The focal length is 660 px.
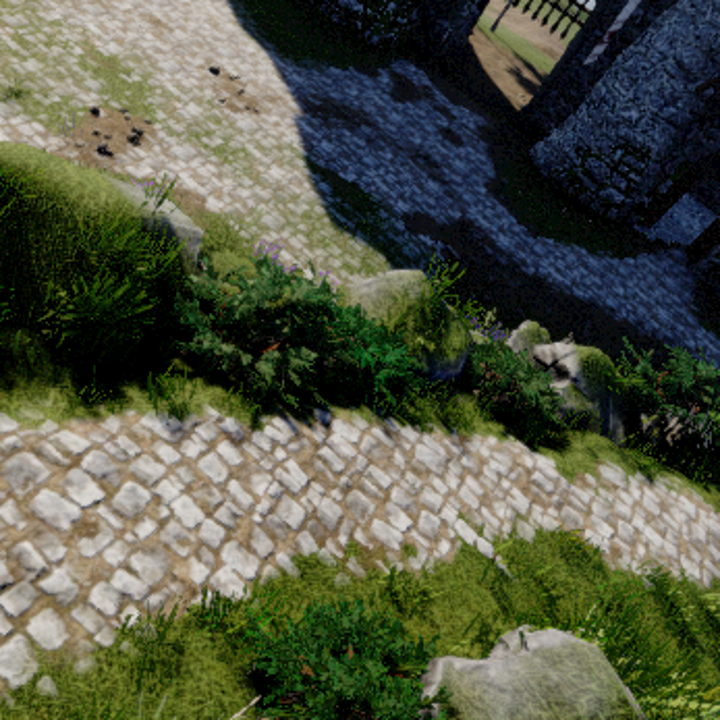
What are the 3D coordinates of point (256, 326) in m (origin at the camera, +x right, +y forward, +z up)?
(-1.44, 8.95, 0.43)

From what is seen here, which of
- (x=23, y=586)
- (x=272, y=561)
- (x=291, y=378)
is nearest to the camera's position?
(x=23, y=586)

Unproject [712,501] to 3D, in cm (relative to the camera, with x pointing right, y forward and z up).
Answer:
(651, 1311, -268)

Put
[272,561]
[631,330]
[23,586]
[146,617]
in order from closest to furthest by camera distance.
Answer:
[23,586]
[146,617]
[272,561]
[631,330]

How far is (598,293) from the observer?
21.9 metres

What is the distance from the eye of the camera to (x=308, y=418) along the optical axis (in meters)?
8.70

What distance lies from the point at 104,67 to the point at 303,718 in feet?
54.1

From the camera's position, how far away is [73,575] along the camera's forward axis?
5.45 meters

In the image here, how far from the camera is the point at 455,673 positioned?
612 centimetres

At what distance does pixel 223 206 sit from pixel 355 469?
8700 mm

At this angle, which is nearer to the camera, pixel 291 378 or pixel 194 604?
pixel 194 604

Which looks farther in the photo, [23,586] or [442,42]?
[442,42]

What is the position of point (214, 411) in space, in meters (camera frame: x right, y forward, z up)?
(-1.75, 7.73, -0.63)

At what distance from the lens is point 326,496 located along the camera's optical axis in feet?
26.0

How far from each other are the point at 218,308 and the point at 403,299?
3420 mm

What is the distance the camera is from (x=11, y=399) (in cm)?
643

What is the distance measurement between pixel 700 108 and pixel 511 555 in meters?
21.2

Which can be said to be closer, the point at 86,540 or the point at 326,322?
the point at 86,540

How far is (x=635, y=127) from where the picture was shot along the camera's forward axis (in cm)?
2465

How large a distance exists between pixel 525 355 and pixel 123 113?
10.8 meters

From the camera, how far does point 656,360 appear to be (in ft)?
68.6

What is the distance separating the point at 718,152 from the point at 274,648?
1033 inches

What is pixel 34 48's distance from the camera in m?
15.6
